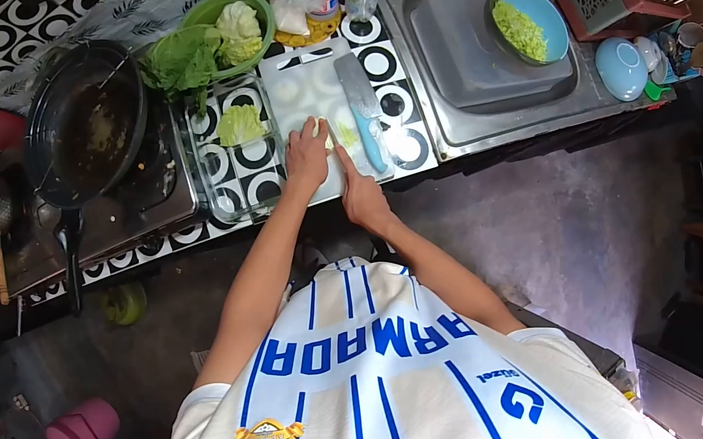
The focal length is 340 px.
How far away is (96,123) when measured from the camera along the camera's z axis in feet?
1.66

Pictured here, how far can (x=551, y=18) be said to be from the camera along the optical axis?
1.879ft

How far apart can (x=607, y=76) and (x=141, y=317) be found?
212.3cm

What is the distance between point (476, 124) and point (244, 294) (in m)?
0.60

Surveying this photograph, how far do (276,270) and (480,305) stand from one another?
0.29 meters

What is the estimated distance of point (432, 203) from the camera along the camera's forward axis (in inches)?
61.02

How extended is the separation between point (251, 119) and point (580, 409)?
0.70 m

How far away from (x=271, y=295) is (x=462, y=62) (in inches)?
23.49

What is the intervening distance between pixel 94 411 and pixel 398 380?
1.97 metres

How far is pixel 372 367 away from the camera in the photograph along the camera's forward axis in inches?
11.39

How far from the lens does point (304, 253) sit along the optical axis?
1.46 m

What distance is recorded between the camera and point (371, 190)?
60.6 cm

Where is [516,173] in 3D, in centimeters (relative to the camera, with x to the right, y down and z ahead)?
(85.1, -23.9, 159.2)

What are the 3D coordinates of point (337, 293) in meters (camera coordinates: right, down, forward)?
(-0.019, 0.102, 0.465)

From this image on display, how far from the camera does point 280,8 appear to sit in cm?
57.5

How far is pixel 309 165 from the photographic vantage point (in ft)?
1.89

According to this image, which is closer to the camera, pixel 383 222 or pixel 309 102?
pixel 383 222

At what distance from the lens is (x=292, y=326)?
0.39 m

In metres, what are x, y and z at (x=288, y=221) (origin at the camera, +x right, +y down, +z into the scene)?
(-0.094, 0.003, 0.503)
